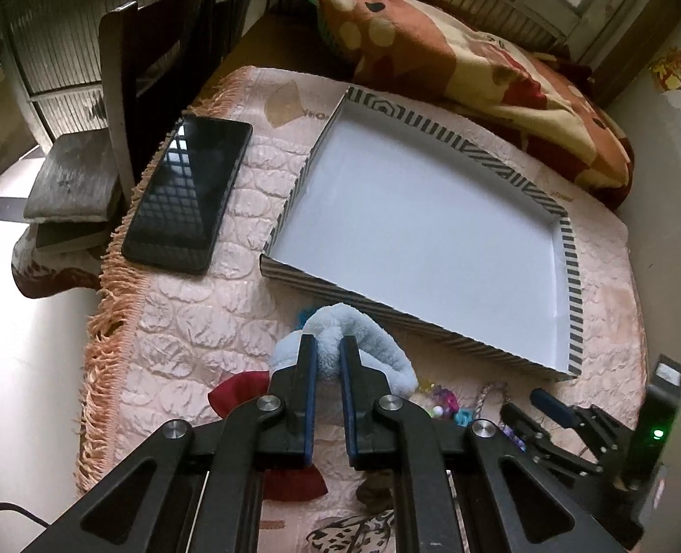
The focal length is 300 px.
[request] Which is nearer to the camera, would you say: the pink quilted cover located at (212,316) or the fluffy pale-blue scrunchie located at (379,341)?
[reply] The fluffy pale-blue scrunchie is the nearer one.
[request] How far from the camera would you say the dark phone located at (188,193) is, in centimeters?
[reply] 21.7 cm.
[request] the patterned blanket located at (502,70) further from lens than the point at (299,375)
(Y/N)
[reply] Y.
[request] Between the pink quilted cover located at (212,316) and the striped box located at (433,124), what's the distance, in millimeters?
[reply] The distance is about 289 mm.
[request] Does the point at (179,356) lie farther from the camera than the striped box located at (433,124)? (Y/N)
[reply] N.
